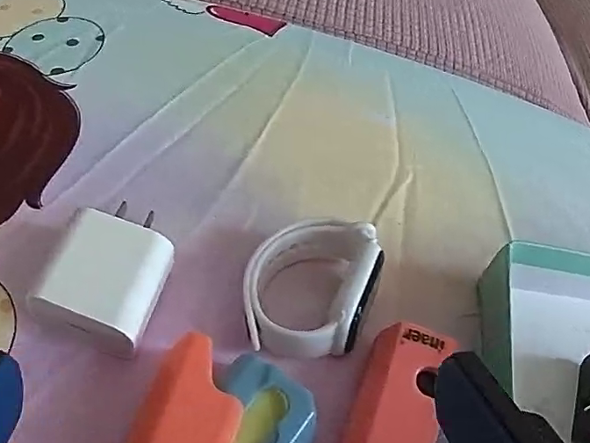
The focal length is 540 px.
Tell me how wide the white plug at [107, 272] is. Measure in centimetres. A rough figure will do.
About 4 centimetres
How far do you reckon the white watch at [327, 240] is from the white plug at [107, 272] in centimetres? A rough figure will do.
About 9 centimetres
